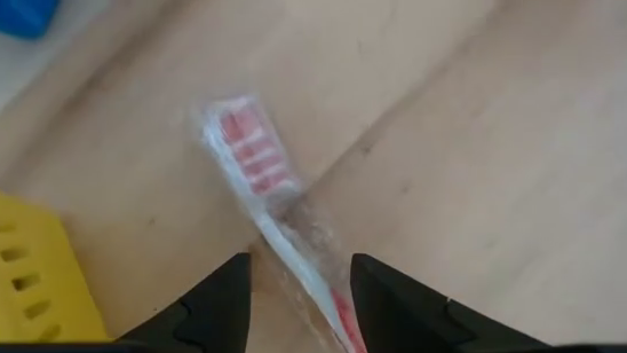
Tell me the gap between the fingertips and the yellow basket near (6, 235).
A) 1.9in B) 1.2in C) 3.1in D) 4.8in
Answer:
C
